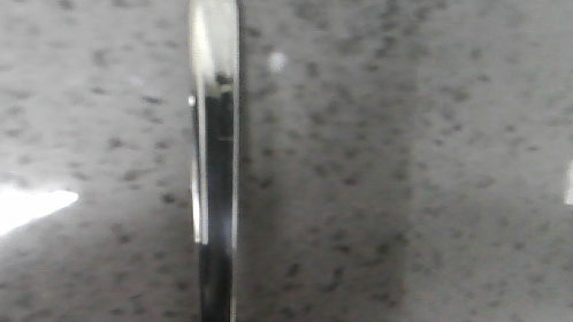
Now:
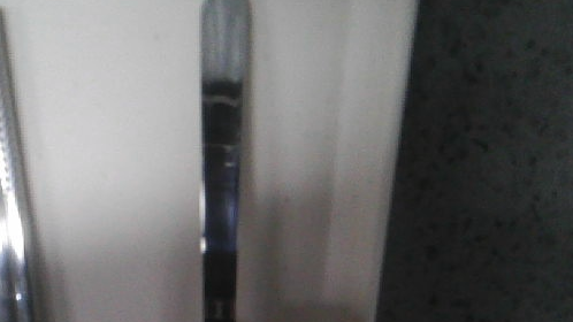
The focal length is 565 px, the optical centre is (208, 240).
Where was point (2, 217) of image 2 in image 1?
out of view
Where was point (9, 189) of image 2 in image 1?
out of view
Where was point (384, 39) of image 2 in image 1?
out of view
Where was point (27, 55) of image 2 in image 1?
out of view
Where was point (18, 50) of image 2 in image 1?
out of view
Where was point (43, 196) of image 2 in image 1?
out of view
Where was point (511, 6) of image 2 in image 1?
out of view
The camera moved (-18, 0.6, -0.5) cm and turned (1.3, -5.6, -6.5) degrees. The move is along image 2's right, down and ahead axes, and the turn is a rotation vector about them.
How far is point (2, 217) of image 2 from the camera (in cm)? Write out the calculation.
In image 1: out of view, so can't triangulate
Depth ≈ 12.2 cm
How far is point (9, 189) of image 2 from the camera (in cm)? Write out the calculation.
In image 1: out of view, so can't triangulate
Depth ≈ 11.9 cm
